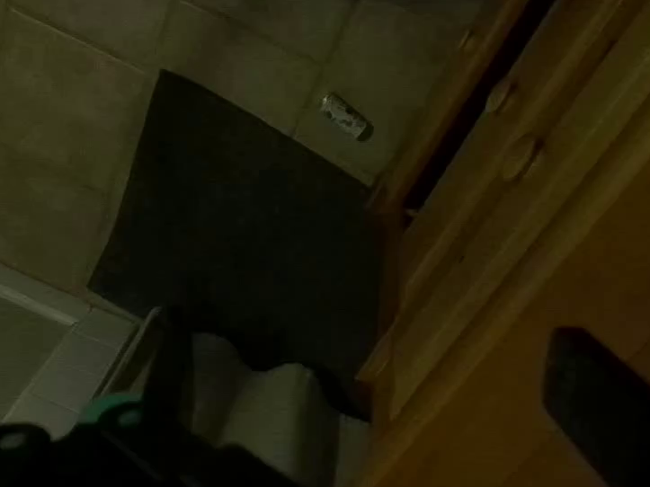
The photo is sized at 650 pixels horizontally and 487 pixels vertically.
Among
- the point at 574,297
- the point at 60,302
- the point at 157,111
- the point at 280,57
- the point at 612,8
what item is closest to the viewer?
the point at 574,297

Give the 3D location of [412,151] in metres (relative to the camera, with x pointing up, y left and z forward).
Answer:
(0.146, -0.135, 1.079)

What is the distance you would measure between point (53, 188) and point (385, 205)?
824 millimetres

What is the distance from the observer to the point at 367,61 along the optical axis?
1.20 metres

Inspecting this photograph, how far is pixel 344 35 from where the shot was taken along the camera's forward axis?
3.889 feet

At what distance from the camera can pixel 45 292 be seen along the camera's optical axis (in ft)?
5.06

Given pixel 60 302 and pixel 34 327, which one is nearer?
pixel 34 327

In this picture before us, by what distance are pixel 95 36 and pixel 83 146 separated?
0.24m

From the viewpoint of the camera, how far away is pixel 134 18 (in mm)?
1271

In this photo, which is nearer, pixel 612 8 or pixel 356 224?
pixel 612 8

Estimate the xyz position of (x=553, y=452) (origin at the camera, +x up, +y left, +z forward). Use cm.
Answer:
(-15.6, -16.7, 50.6)

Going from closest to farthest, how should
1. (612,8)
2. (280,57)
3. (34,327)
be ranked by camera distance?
(612,8)
(280,57)
(34,327)

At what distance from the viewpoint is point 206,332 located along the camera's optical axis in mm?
1521

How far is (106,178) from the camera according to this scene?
4.743ft

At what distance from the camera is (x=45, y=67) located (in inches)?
52.87

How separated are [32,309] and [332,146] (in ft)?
2.60

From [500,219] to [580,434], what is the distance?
479 mm

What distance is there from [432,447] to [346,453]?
3.140 ft

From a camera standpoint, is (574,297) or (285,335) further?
(285,335)

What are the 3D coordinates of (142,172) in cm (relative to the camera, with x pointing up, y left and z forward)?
(15.1, 38.9, 137.6)

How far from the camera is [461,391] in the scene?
488mm

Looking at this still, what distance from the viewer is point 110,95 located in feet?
4.44

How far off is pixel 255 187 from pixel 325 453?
57.4cm
